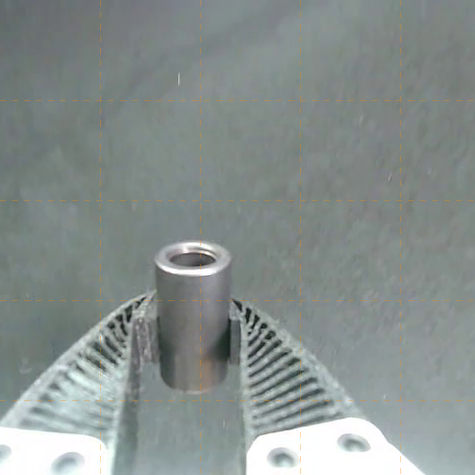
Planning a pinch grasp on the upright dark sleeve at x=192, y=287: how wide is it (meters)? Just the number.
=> 0.018
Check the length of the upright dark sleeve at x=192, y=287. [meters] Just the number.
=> 0.041
